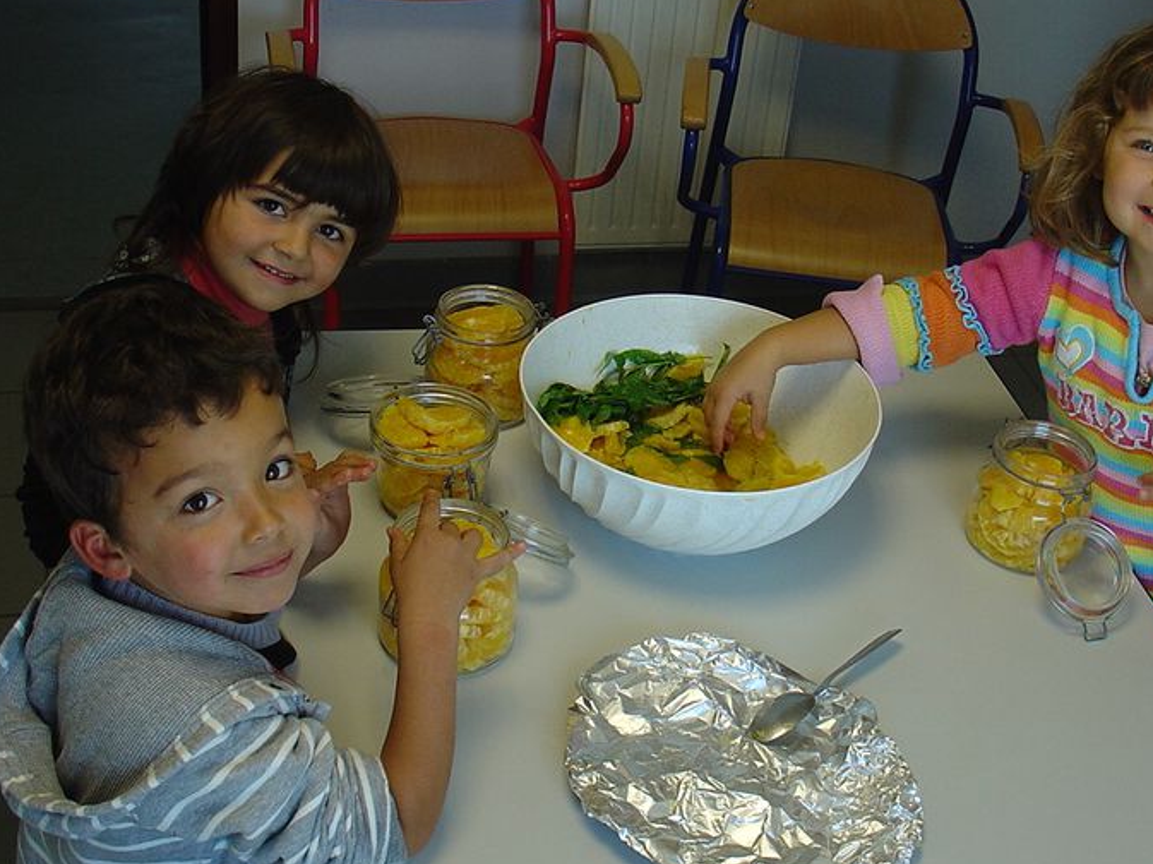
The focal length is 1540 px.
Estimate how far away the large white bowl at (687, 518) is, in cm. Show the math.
Opposite edges: (525, 420), (881, 420)
Physical size ≈ 34.6 cm
Size in the image = 881 - 525 = 356 px
Distance from the camera = focal length * physical size / size in the image = 1540 * 34.6 / 356 = 149.7 cm
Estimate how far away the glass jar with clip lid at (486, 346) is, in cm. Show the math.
Opposite edges: (522, 294), (498, 419)
Physical size ≈ 12.6 cm
Size in the image = sqrt((522 - 498)^2 + (419 - 294)^2) = 127 px
Distance from the camera = focal length * physical size / size in the image = 1540 * 12.6 / 127 = 152.8 cm
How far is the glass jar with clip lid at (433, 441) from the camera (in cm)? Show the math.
Opposite edges: (399, 387), (399, 516)
Physical size ≈ 11.5 cm
Size in the image = 516 - 387 = 129 px
Distance from the camera = focal length * physical size / size in the image = 1540 * 11.5 / 129 = 137.3 cm
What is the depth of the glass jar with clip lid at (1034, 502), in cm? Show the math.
Opposite edges: (1056, 423), (1007, 569)
Physical size ≈ 14.2 cm
Size in the image = sqrt((1056 - 1007)^2 + (569 - 423)^2) = 154 px
Distance from the camera = focal length * physical size / size in the image = 1540 * 14.2 / 154 = 142.0 cm
